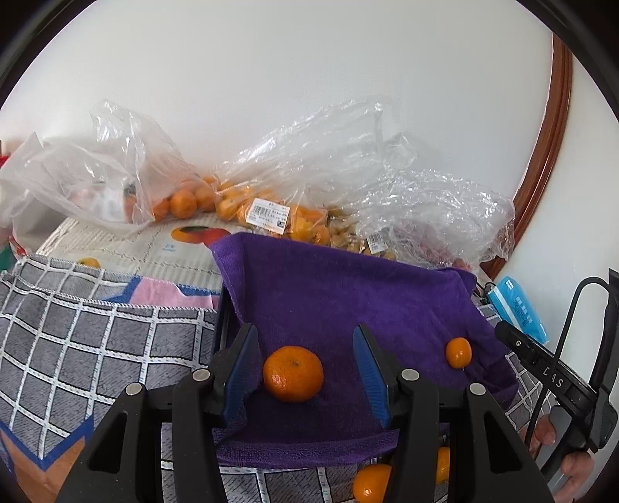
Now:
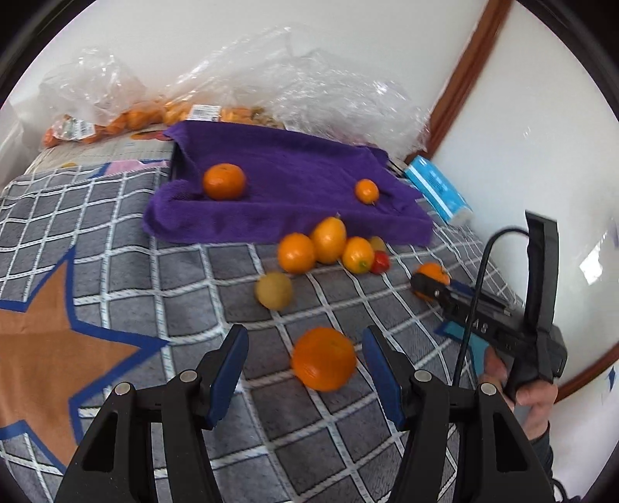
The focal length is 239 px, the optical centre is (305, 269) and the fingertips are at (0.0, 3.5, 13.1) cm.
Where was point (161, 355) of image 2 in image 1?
out of view
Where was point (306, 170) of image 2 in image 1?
[391, 320]
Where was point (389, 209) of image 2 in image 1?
[477, 370]
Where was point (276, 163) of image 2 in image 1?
[356, 310]
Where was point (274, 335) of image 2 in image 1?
out of view
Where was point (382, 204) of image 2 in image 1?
[470, 361]
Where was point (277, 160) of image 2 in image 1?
[358, 303]
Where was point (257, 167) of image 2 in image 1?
[333, 319]
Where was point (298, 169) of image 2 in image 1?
[382, 318]
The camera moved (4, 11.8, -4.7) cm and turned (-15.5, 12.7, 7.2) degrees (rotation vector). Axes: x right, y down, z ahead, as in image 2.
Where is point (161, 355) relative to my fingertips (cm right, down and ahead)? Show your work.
Same point in image 1: out of view, so can't triangulate
Depth by eye ≈ 11.6 cm
Right of the camera ≈ -8.5 cm
Down from the camera ≈ 5.1 cm
Offset = (right, down, depth) − fingertips = (-8.5, 5.1, 11.6) − (0.0, 3.5, 13.1) = (-8.5, 1.6, -1.5) cm
Would closing now pinch that exact spot? no
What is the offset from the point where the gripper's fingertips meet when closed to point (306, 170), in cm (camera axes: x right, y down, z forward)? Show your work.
Same point in image 1: (391, 320)
Lens distortion: too large to triangulate
Depth by eye ≈ 32.2 cm
Right of the camera ≈ 0.1 cm
Down from the camera ≈ -14.1 cm
Offset = (right, down, depth) − fingertips = (0.1, -14.1, 32.2) − (0.0, 3.5, 13.1) = (0.1, -17.6, 19.1) cm
Would closing now pinch that exact spot? no
